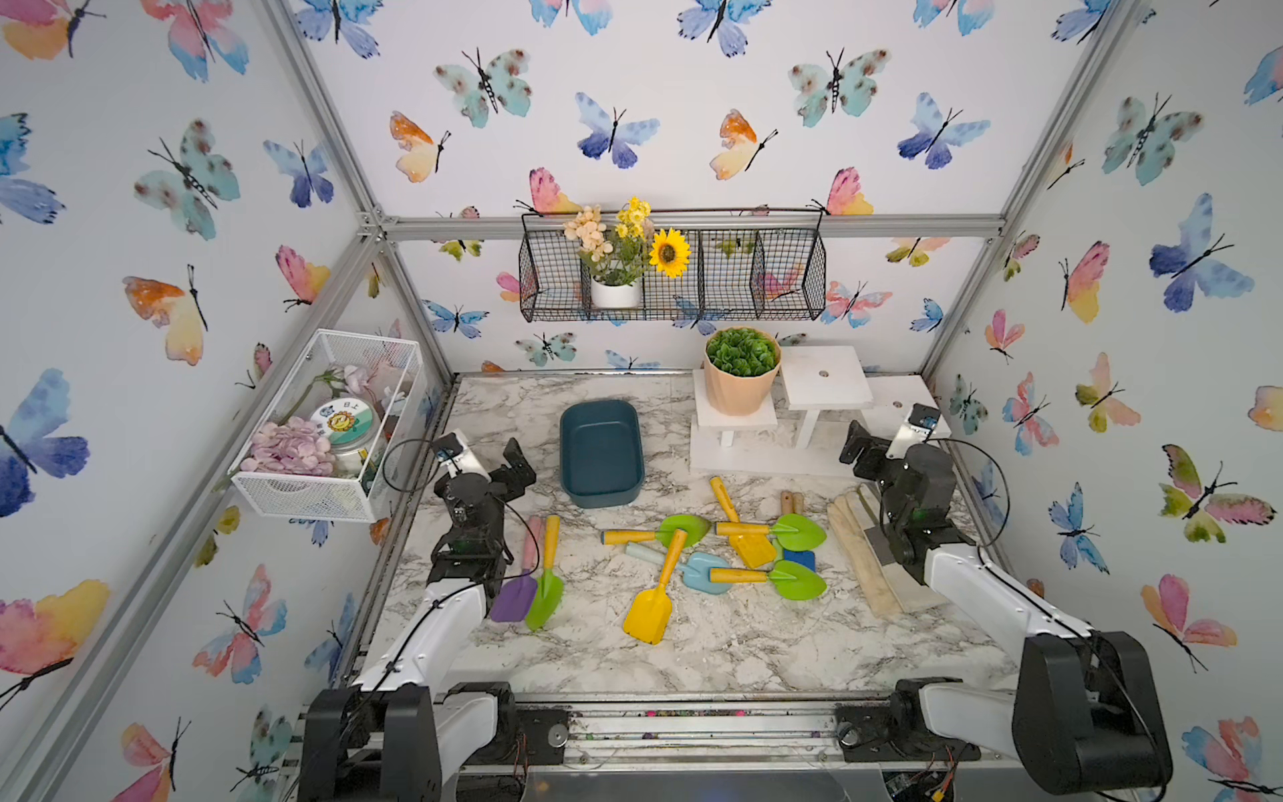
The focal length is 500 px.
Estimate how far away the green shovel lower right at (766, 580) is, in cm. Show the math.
Real span ≈ 20.7 cm
Endpoints: (710, 580), (823, 580)
Span in pixels = 823 − 710 = 113 px
Distance = focal length × real span / span in pixels = 500 × 20.7 / 113 = 91.6 cm
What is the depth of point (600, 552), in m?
0.942
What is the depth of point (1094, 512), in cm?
80.1
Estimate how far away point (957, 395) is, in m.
1.152
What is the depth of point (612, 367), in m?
1.273
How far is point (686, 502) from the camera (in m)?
1.013
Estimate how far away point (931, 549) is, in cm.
61.5
